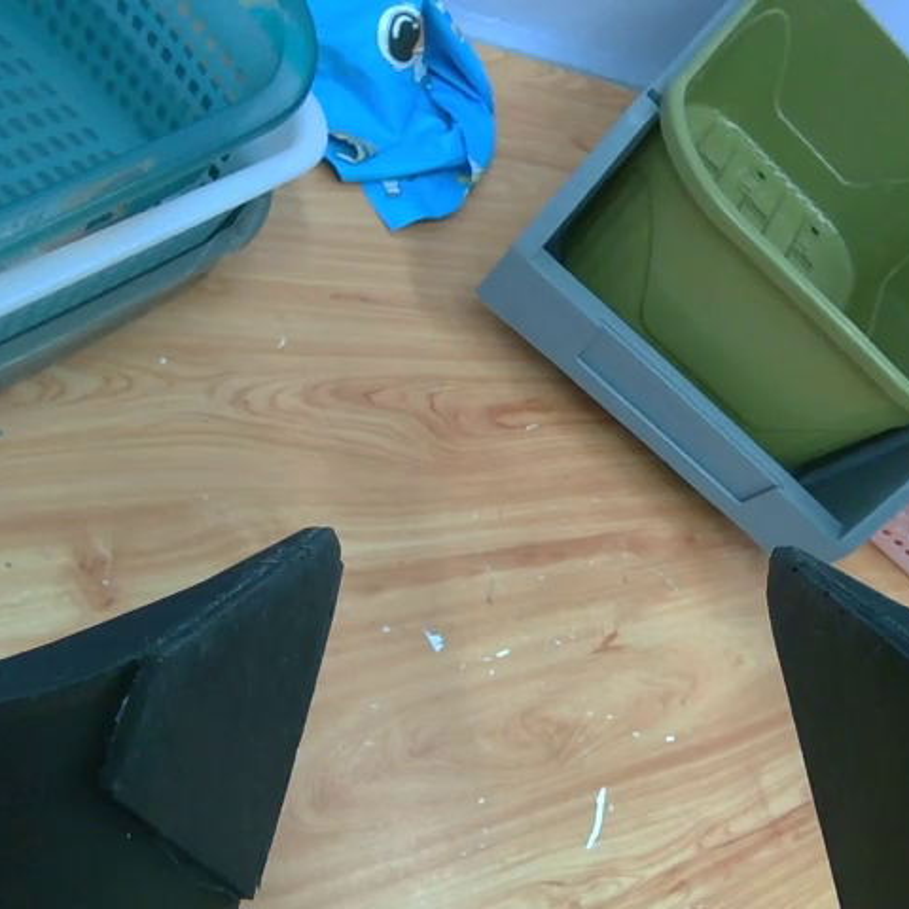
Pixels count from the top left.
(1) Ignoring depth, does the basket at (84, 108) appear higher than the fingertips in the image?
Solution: Yes
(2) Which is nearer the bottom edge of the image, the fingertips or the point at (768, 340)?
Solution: The fingertips
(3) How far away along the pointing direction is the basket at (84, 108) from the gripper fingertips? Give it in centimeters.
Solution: Roughly 31.8 centimeters
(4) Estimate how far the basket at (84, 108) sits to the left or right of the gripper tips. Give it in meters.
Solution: 0.264 meters to the left
